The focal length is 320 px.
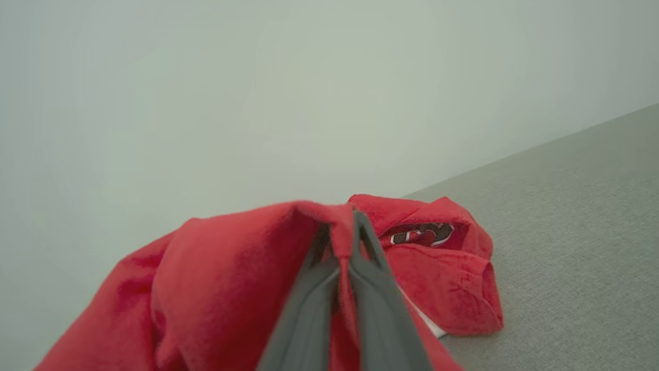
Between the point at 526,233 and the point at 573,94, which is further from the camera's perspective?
the point at 573,94

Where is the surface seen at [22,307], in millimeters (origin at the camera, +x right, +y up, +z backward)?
(-743, -295, -731)

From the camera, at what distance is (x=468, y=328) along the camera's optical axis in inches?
10.42

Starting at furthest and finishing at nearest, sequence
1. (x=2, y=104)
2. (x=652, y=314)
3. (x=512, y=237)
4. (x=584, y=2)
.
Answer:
1. (x=584, y=2)
2. (x=2, y=104)
3. (x=512, y=237)
4. (x=652, y=314)

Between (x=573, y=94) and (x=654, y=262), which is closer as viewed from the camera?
(x=654, y=262)

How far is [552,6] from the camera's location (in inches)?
30.16

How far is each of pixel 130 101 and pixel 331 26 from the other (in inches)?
17.47

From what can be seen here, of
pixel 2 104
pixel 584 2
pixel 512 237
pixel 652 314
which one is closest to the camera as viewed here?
pixel 652 314

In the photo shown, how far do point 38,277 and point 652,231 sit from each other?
1100 millimetres

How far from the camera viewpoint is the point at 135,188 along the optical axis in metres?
0.707

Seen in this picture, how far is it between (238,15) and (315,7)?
0.155 meters

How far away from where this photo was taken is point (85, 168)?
0.667 meters

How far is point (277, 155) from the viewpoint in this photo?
0.762 metres

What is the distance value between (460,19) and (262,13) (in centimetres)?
45.9

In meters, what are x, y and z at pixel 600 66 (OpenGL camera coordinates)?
(0.684, 0.300, -0.769)

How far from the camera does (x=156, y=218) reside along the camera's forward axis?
2.436ft

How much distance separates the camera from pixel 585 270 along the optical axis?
280mm

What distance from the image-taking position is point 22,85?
584 millimetres

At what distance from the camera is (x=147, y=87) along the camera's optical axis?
0.643 metres

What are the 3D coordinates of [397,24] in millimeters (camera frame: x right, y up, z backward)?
(154, 361, -714)

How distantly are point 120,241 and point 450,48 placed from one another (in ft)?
3.014

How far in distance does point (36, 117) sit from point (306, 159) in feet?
1.817

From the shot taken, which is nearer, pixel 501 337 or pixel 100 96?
pixel 501 337
